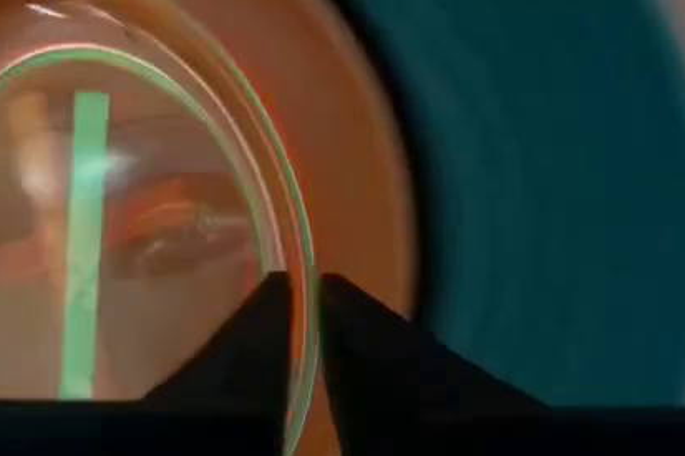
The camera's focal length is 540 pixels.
What side-to-side motion aligns the claw with the large teal plate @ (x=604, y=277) (inches)? right by 3.0 inches
Where along the depth axis is the large teal plate, counting from the camera (inches)? 5.3 inches
